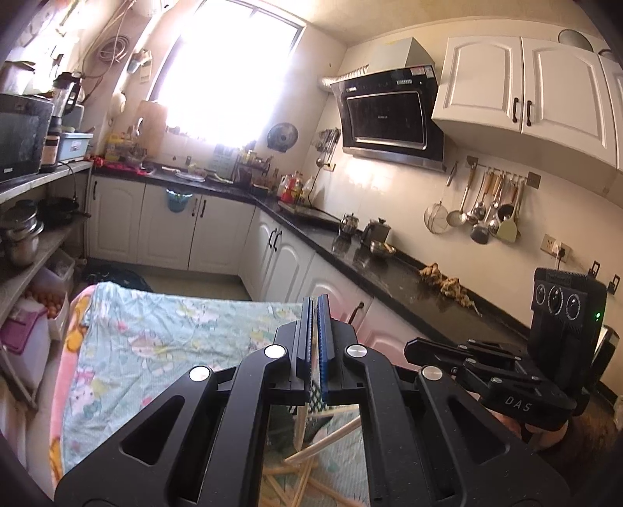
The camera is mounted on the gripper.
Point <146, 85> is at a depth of 1.3 meters.
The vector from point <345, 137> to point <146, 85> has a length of 1.8 meters.
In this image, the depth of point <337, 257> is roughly 0.9 meters.
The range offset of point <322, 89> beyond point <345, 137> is 0.4 meters.
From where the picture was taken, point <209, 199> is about 1.5 meters away.
